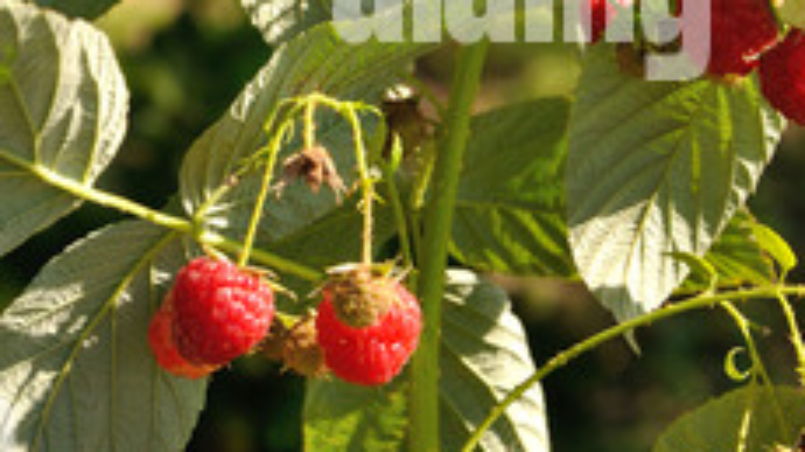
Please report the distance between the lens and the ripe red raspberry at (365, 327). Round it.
58 centimetres.
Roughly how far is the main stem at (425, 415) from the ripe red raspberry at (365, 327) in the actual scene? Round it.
5 centimetres.
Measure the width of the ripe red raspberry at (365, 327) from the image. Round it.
2 centimetres.
